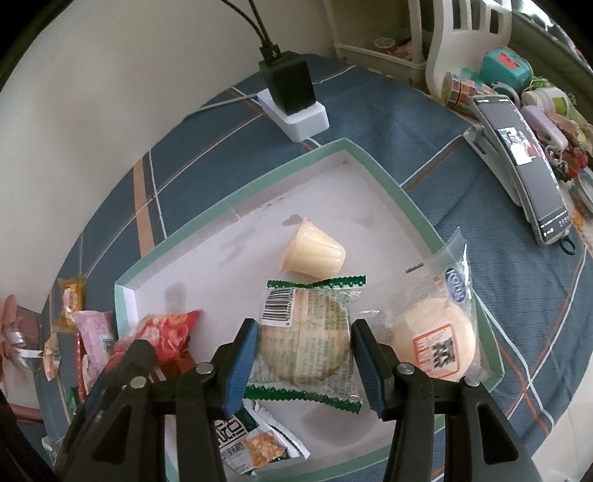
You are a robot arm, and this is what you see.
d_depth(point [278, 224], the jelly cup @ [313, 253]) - 0.055 m.
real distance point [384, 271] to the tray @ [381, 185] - 0.073 m.
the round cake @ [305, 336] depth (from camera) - 0.103 m.
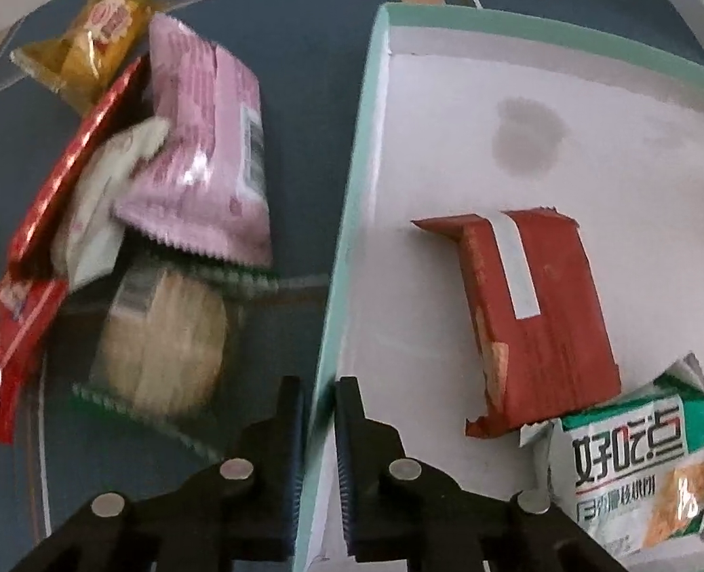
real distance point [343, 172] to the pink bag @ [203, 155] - 0.065 m.
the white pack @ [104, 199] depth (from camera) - 0.120 m.
